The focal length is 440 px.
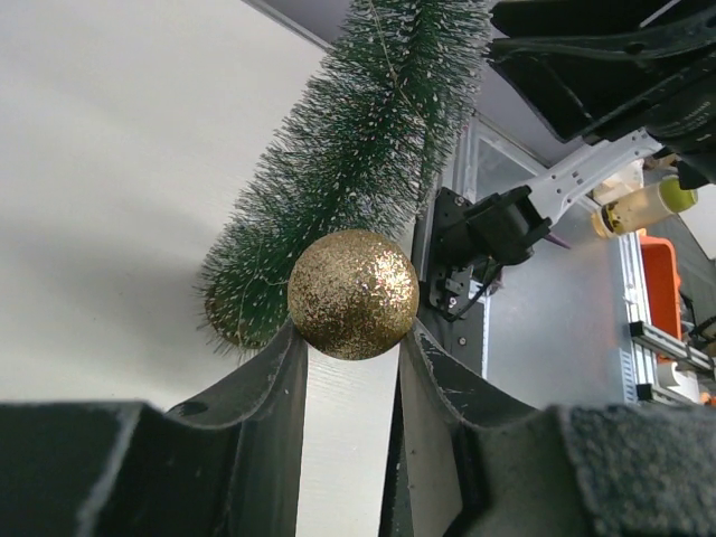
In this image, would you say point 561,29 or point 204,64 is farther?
point 204,64

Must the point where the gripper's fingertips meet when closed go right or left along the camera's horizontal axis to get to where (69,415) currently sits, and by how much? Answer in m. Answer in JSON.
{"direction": "left", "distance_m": 0.021}

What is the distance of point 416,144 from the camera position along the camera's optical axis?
235 millimetres

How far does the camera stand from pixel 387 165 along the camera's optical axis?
0.791ft

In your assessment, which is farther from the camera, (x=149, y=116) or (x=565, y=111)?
(x=149, y=116)

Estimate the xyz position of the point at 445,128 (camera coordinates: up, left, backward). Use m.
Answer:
(0.077, -0.045, -0.234)

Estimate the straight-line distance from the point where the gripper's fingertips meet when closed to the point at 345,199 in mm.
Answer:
124

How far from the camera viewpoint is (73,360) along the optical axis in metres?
0.365

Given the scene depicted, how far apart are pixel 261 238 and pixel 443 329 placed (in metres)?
0.355

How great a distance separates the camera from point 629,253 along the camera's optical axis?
94.2 centimetres

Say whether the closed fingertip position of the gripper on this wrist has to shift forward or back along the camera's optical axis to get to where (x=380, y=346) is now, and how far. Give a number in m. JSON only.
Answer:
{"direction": "back", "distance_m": 0.023}

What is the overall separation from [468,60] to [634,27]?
0.420 ft

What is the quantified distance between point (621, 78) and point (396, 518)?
45.4 centimetres

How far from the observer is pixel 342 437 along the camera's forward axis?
1.545ft

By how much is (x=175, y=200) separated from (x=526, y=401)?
21.20 inches

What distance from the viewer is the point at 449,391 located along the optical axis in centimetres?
8.3

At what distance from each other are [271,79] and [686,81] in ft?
1.558

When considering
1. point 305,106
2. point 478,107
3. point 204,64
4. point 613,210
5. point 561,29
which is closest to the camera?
point 305,106

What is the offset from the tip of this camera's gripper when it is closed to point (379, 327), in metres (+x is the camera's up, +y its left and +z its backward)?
(0.002, -0.007, 0.027)

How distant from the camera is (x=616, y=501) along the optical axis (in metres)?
0.030

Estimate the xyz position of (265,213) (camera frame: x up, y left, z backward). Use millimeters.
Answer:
(38, 63, -285)

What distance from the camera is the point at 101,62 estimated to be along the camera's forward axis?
459mm

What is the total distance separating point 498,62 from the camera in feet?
0.879

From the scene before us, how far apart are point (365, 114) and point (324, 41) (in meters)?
0.528

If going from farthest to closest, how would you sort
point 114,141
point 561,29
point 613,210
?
point 613,210, point 114,141, point 561,29

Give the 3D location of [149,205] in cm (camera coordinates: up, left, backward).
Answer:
(6.8, 21.5, -43.9)
